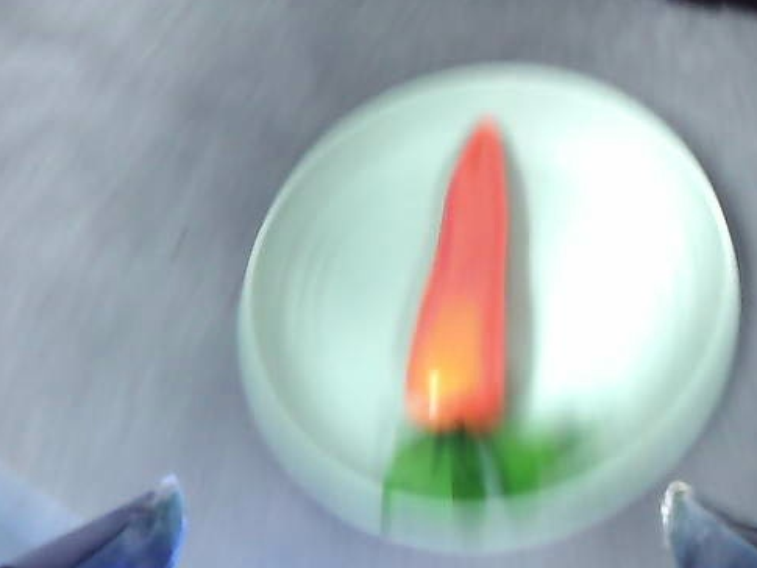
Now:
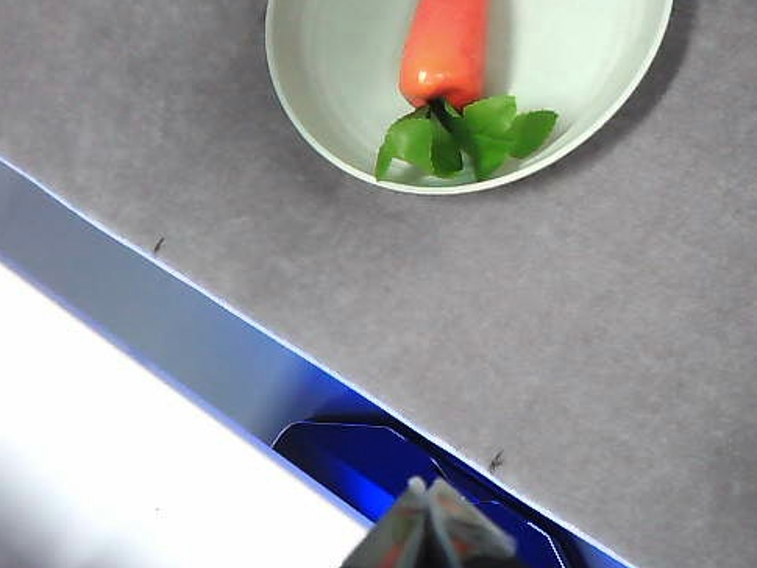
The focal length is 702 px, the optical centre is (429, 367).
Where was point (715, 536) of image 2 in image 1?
out of view
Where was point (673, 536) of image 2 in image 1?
out of view
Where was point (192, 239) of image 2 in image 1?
hidden
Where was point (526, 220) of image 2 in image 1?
[568, 549]
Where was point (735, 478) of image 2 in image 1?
out of view
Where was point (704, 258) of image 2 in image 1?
out of view
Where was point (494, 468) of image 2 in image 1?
out of view
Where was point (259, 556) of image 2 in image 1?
out of view
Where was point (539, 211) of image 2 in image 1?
[583, 538]
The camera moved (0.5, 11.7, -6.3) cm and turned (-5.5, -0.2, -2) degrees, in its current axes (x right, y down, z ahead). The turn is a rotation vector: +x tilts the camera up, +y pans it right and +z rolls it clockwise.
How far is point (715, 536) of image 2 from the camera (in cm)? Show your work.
In image 1: out of view, so can't triangulate
Depth by eye ≈ 29.8 cm
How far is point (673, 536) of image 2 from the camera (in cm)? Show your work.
In image 1: out of view, so can't triangulate
Depth by eye ≈ 30.2 cm
